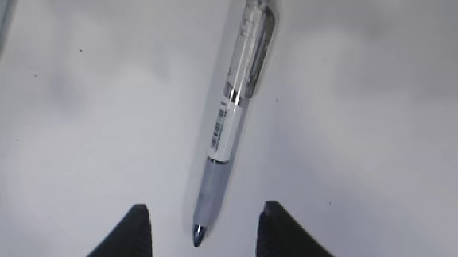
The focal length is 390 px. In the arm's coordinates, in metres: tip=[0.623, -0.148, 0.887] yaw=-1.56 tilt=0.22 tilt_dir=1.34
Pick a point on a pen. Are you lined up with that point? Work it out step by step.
Pen: at (257, 24)
Spot straight below the gripper: (233, 124)
Offset right in the image ≈ 0.010 m
Offset up in the image ≈ 0.048 m
Image right, in the arm's axes = (cos(yaw), sin(yaw)) = (cos(-1.56), sin(-1.56)) = (0.011, -1.000)
Image up, in the arm's axes = (-sin(yaw), cos(yaw)) = (1.000, 0.011)
Move = offset right × image right + offset up × image up = 0.010 × (0.011, -1.000) + 0.048 × (1.000, 0.011) = (0.048, -0.009) m
Target = tip + move = (0.623, -0.148) + (0.048, -0.009) = (0.671, -0.157) m
Distance to move = √(0.048² + (-0.009)²) = 0.049 m
Lined up (within 0.02 m)? 0.049 ≥ 0.02, so no
